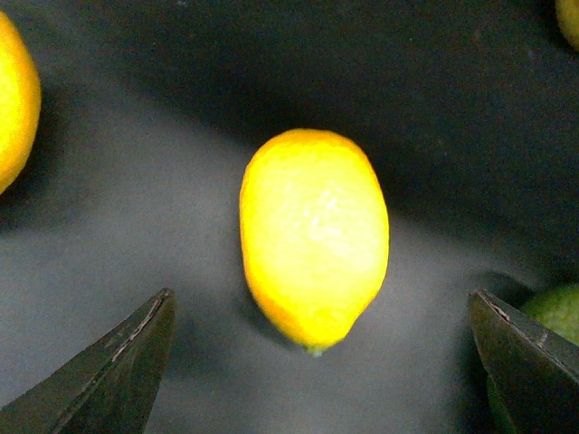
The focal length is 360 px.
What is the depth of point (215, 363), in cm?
16.3
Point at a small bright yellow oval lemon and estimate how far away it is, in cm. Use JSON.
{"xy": [314, 239], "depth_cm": 12.3}
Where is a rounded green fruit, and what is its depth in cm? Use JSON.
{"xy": [547, 308], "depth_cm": 15.6}
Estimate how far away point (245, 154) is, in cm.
18.2
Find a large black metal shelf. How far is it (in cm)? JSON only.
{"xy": [128, 208], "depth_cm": 17.0}
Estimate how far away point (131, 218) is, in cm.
16.9
